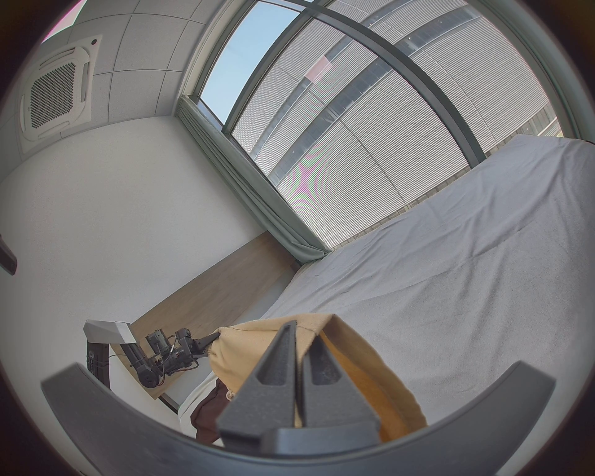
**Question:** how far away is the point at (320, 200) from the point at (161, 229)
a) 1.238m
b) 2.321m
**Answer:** a

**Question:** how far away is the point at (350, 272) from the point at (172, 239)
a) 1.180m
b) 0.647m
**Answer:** a

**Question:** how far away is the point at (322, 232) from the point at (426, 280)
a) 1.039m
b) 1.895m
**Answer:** a

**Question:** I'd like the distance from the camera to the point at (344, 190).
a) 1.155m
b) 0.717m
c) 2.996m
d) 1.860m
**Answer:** a

